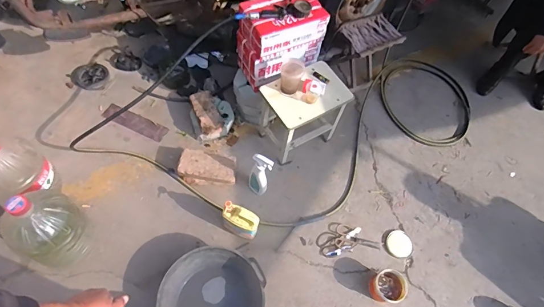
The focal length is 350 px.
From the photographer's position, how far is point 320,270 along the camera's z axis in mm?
1434

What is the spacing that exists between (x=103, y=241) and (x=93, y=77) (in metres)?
0.847

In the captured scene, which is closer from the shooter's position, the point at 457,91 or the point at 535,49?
the point at 535,49

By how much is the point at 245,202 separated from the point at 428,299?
0.870m

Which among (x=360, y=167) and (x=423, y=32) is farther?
(x=423, y=32)

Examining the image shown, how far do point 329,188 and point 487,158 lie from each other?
826 millimetres

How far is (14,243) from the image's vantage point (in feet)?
3.601

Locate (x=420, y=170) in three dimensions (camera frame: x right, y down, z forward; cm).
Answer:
(72.2, 8.0, 166.9)

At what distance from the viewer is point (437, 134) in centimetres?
177.1

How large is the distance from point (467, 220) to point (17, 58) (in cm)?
235.1

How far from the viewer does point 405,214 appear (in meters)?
1.574

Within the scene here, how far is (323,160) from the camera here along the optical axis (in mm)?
1675

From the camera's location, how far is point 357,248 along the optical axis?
1478 millimetres

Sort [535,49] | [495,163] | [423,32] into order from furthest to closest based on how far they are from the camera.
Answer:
[423,32], [495,163], [535,49]

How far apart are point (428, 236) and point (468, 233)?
0.217m

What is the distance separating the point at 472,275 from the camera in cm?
146.0

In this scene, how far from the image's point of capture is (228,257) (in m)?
1.344

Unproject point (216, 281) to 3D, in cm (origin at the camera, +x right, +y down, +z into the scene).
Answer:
(-21.5, 49.2, 132.5)

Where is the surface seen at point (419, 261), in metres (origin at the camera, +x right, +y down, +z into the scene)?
(0.637, 0.465, 1.477)

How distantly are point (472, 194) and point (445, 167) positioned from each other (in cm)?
17.0

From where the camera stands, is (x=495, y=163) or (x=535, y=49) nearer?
(x=535, y=49)

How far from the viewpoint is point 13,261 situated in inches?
50.45

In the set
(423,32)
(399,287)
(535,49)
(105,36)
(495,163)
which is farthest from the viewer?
(423,32)
